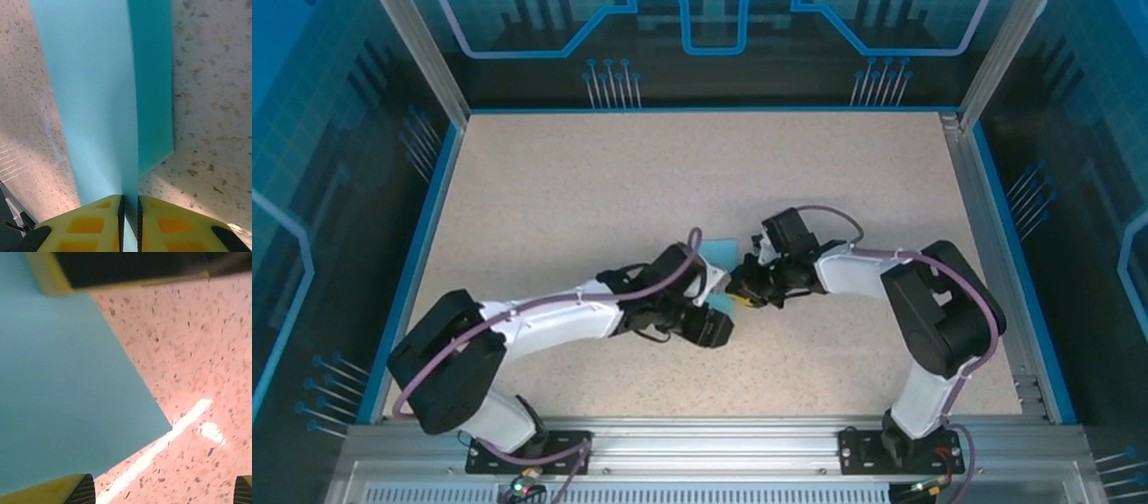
Query: Operator question: is the paper near (13, 377) to the gripper's left in this view? Write 1 for yes and 0 for no.
Result: 1
Query: Does the robot need to move its hand up or down, as its camera sees things, to point at the paper near (13, 377)?
Result: Up.
Query: From the fingertips, how far forward (along the gripper axis) is the paper near (13, 377) (cm)?
Result: Approximately 4.1 cm.
